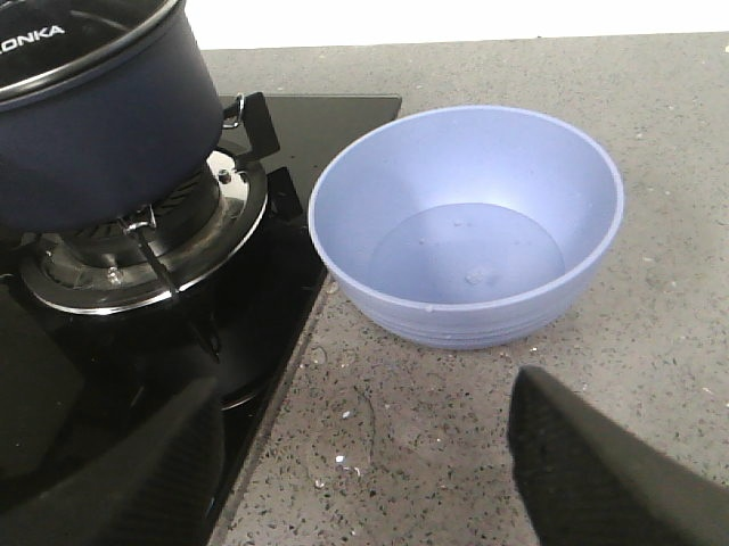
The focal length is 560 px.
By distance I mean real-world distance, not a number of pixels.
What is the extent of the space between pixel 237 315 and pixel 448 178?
150 mm

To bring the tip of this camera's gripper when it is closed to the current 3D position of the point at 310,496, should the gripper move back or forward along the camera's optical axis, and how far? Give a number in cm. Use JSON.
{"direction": "forward", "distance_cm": 13.5}

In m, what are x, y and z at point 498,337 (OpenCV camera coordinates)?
(0.056, 0.033, 0.240)

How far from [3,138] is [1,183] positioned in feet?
0.100

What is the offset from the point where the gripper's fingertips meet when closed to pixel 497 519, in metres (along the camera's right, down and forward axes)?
(0.052, 0.075, 0.115)

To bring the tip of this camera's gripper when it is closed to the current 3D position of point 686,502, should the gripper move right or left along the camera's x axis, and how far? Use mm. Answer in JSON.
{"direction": "right", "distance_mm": 37}

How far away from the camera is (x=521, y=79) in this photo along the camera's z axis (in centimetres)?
46.4

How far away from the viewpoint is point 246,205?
38.9 centimetres

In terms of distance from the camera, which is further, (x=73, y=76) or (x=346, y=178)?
(x=346, y=178)

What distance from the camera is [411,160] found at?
32.4cm

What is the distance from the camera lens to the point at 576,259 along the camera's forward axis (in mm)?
284

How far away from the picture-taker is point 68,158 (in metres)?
0.278

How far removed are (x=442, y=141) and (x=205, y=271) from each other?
166 millimetres

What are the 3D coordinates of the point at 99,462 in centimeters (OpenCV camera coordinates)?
(-3.9, 2.9, 8.2)

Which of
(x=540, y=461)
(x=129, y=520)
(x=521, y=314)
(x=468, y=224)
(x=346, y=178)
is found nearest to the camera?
(x=129, y=520)

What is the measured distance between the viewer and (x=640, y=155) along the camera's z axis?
0.373 m

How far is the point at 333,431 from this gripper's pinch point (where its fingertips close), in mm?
164

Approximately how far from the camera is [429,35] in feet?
1.803

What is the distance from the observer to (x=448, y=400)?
272 mm

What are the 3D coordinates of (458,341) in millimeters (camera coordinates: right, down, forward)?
(39, 35, 244)

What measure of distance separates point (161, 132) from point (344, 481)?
7.97 inches

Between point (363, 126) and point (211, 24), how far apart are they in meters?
0.255

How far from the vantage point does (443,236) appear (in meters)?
0.332

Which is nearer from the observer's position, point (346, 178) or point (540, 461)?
point (540, 461)

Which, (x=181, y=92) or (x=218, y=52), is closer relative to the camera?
(x=181, y=92)

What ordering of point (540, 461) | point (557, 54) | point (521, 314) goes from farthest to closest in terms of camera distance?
1. point (557, 54)
2. point (521, 314)
3. point (540, 461)

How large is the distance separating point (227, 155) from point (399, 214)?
6.74 inches
